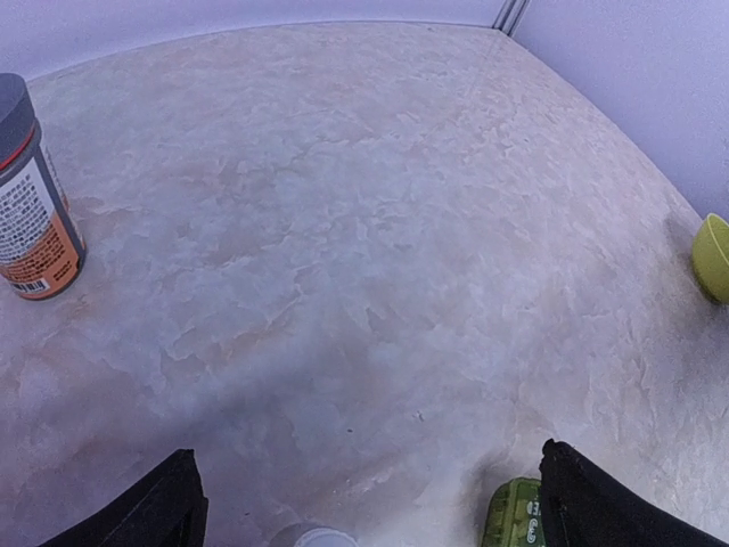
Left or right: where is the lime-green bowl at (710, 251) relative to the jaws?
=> Right, I think.
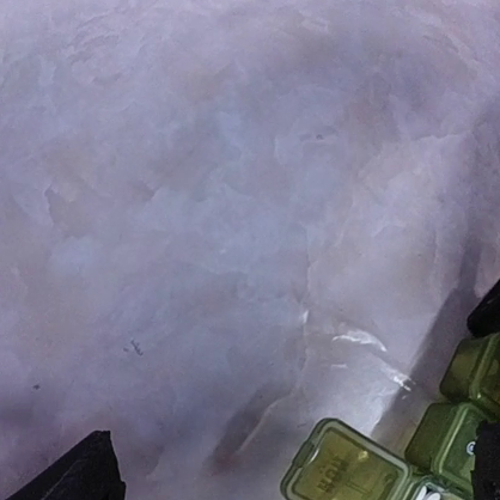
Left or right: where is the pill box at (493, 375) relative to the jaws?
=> Right, I think.
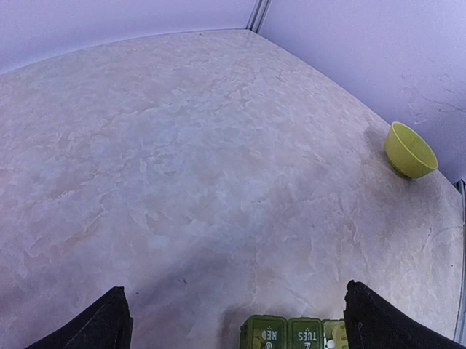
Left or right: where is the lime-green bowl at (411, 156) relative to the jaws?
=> Right, I think.
